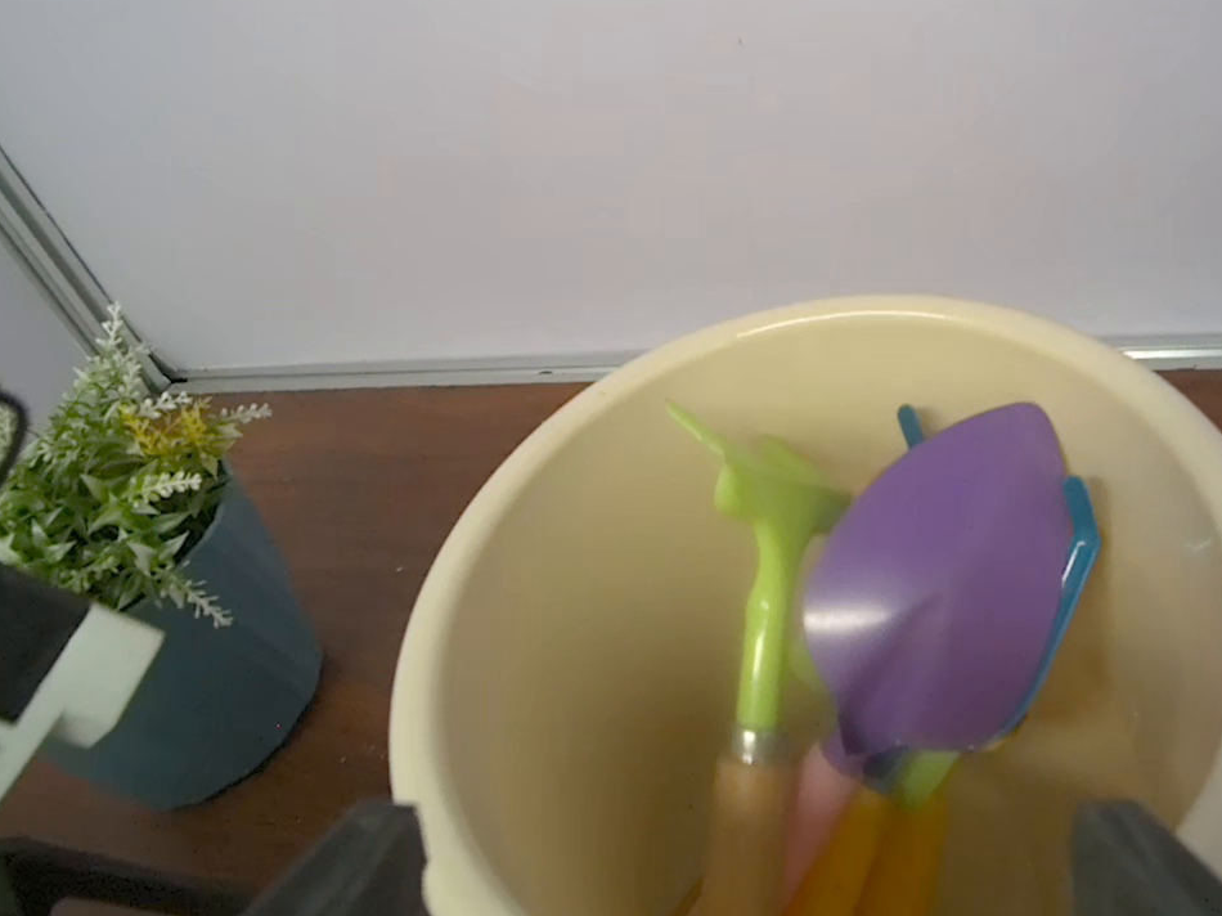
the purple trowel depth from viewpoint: 262 mm
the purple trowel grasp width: 93 mm
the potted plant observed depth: 368 mm
